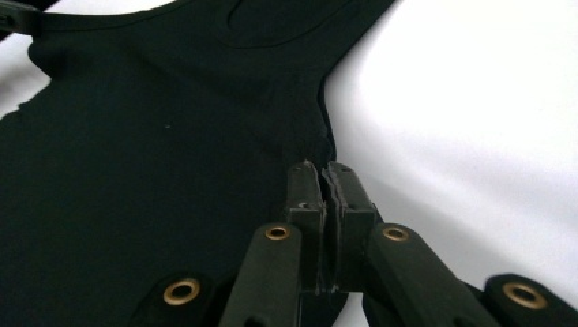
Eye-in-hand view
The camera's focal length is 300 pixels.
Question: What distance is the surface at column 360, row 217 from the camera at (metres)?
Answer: 0.074 m or so.

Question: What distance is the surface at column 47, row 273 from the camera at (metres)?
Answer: 0.179 m or so.

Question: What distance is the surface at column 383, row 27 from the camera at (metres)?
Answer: 0.222 m or so.

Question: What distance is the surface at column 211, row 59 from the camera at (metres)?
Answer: 0.252 m or so.

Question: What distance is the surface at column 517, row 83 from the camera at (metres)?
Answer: 0.167 m or so.

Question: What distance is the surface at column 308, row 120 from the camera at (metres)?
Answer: 0.183 m or so.

